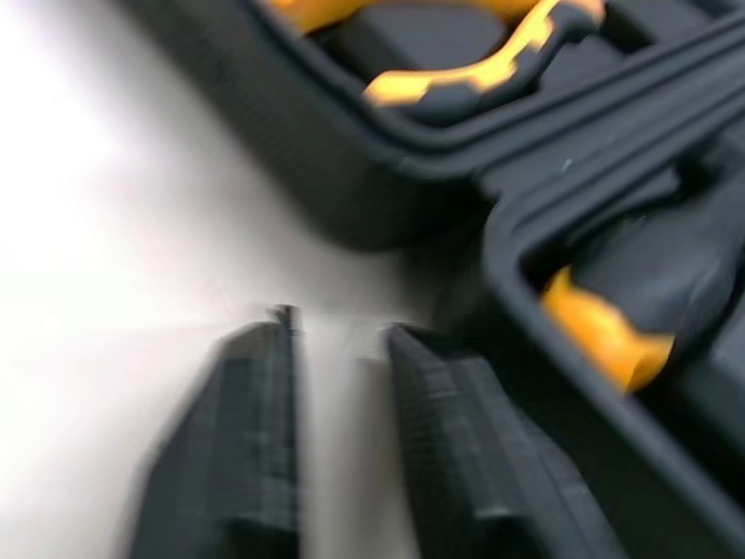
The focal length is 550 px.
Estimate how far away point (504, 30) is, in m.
0.13
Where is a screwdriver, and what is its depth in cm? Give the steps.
Pixel: (643, 293)
Edge pixels: (631, 221), (720, 317)
Size in the image = sqrt((720 - 631)**2 + (317 - 221)**2) = 131 px
Actual size ~ 2.3 cm
Distance from the camera = focal length * actual size / size in the image = 550 * 2.3 / 131 = 9.7 cm
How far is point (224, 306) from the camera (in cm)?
10.4
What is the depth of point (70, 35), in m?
0.13
